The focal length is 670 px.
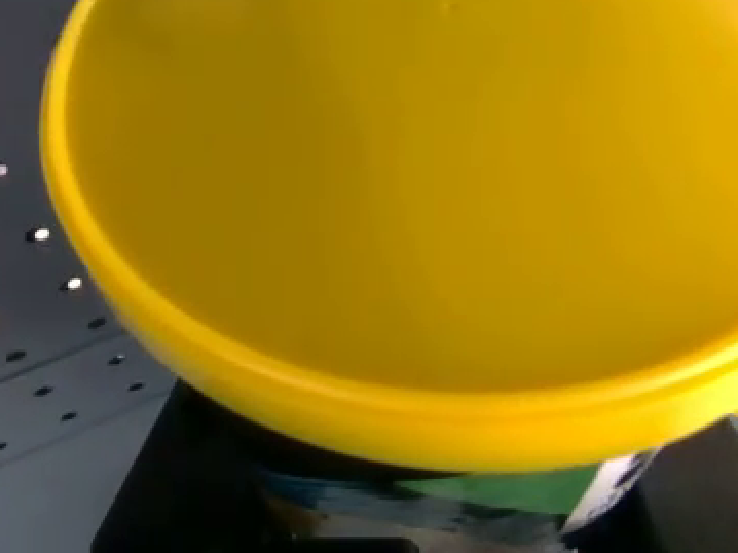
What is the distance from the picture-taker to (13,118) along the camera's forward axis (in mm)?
156

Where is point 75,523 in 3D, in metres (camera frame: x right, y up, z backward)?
(-0.106, -0.089, -0.244)

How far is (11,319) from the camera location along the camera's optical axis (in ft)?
0.690

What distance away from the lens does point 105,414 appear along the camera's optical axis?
267 mm

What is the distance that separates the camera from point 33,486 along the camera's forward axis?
251 millimetres

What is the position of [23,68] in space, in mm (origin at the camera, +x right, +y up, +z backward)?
(-77, 47, -148)

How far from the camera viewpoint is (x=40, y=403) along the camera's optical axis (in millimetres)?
247

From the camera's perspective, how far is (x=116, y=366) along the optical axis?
25.1cm

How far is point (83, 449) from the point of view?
0.851ft

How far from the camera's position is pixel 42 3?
0.138 m

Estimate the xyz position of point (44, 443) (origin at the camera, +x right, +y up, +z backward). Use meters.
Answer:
(-0.124, -0.064, -0.259)

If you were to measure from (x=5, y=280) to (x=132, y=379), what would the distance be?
0.250 feet

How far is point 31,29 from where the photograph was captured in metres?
0.142
